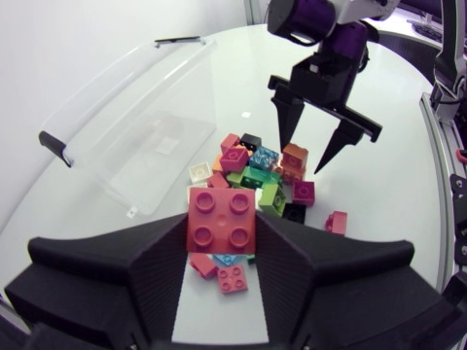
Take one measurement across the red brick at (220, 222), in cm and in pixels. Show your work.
Real size ≈ 3.1 cm
Edges: (220, 187), (220, 254)
Size in pixels = 254 - 187 = 67 px
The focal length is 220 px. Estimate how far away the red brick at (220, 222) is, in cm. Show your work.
Depth = focal length · real size / size in pixels = 220 · 3.1 / 67 = 10.2 cm
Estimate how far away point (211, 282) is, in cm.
25.1
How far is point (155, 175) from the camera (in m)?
0.31
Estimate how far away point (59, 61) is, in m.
0.45
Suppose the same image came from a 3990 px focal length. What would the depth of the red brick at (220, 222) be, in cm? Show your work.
Depth = focal length · real size / size in pixels = 3990 · 3.1 / 67 = 184.6 cm
